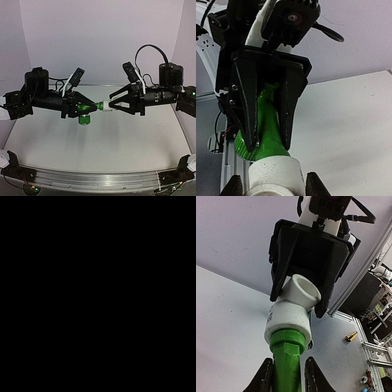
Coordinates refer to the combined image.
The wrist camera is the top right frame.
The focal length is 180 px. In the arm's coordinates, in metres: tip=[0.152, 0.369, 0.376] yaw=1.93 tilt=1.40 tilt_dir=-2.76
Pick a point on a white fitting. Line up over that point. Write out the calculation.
White fitting: pixel (273, 178)
Spot straight below the gripper: (278, 181)
Offset right in the image ≈ -0.003 m
Offset up in the image ≈ 0.002 m
Image right, in the arm's axes = (cos(yaw), sin(yaw)) = (cos(1.93), sin(1.93)) = (-0.352, 0.936)
Image up, in the arm's axes = (-sin(yaw), cos(yaw)) = (-0.936, -0.352)
Move = offset right × image right + offset up × image up = -0.003 × (-0.352, 0.936) + 0.002 × (-0.936, -0.352) = (-0.001, -0.004) m
New position = tip + move = (0.152, 0.369) + (-0.001, -0.004) = (0.151, 0.365) m
Length of the move = √((-0.001)² + (-0.004)²) = 0.004 m
Lined up to begin with (within 0.02 m)? 0.004 < 0.02, so yes
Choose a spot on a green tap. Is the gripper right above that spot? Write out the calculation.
Green tap: pixel (268, 122)
Spot straight below the gripper: (278, 181)
Offset right in the image ≈ -0.009 m
Offset up in the image ≈ 0.058 m
Image right, in the arm's axes = (cos(yaw), sin(yaw)) = (cos(1.93), sin(1.93)) = (-0.352, 0.936)
Image up, in the arm's axes = (-sin(yaw), cos(yaw)) = (-0.936, -0.352)
Move = offset right × image right + offset up × image up = -0.009 × (-0.352, 0.936) + 0.058 × (-0.936, -0.352) = (-0.051, -0.029) m
New position = tip + move = (0.152, 0.369) + (-0.051, -0.029) = (0.101, 0.340) m
Length of the move = √((-0.051)² + (-0.029)²) = 0.059 m
Lined up (within 0.02 m)? 0.059 ≥ 0.02, so no
